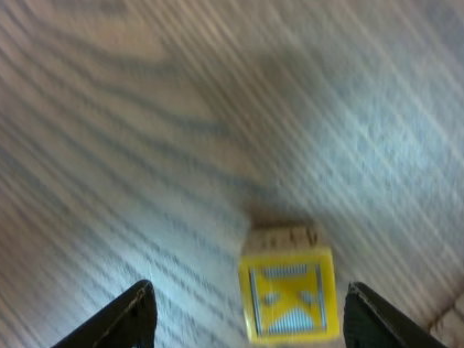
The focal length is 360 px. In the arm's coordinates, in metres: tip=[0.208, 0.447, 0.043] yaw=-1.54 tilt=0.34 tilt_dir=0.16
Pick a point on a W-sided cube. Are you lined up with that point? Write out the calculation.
W-sided cube: at (287, 270)
Where the gripper would land: (250, 272)
Gap right in the image: about 0.012 m
Gap up in the image: about 0.001 m
Image right, in the arm's axes = (cos(yaw), sin(yaw)) = (cos(-1.54), sin(-1.54)) = (0.031, -1.000)
Image up, in the arm's axes = (-sin(yaw), cos(yaw)) = (1.000, 0.031)
Move = gap right * image right + gap up * image up = 0.012 * (0.031, -1.000) + 0.001 * (1.000, 0.031) = (0.001, -0.012) m
Target = tip + move = (0.208, 0.447) + (0.001, -0.012) = (0.209, 0.435) m
Length of the move = sqrt(0.001^2 + (-0.012)^2) = 0.012 m
Lined up (within 0.02 m)? 0.012 < 0.02, so yes
